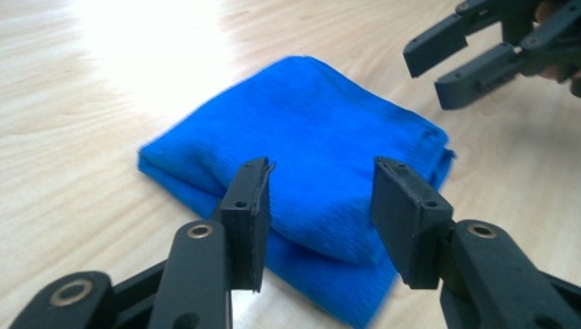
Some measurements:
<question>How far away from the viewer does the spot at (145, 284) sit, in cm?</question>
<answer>The spot at (145, 284) sits about 6.4 centimetres away.</answer>
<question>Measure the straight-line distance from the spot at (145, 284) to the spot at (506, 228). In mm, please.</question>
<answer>That's roughly 203 millimetres.</answer>
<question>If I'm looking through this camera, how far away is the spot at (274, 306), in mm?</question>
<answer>It's 139 millimetres away.</answer>
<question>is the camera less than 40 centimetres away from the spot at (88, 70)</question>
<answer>yes</answer>
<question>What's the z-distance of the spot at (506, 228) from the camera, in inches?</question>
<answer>It's 7.2 inches away.</answer>
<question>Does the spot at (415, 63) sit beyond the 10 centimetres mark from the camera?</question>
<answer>yes</answer>
